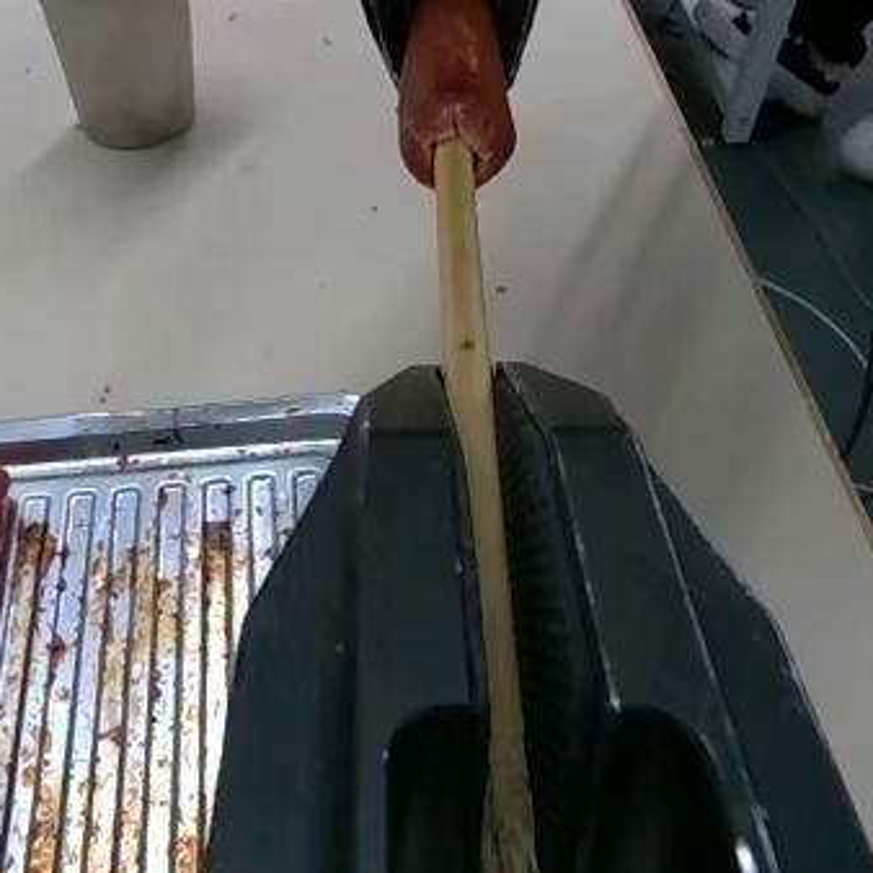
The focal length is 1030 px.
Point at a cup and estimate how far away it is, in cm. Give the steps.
Pixel: (104, 9)
Edge pixels: (44, 17), (191, 10)
Apparent size = √((191 − 44)² + (17 − 10)²) = 147 px
True size ≈ 5.4 cm
Distance = focal length × true size ÷ apparent size = 1030 × 5.4 ÷ 147 = 37.8 cm
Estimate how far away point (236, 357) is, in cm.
31.2
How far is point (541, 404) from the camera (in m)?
0.081
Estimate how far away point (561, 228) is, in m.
0.352
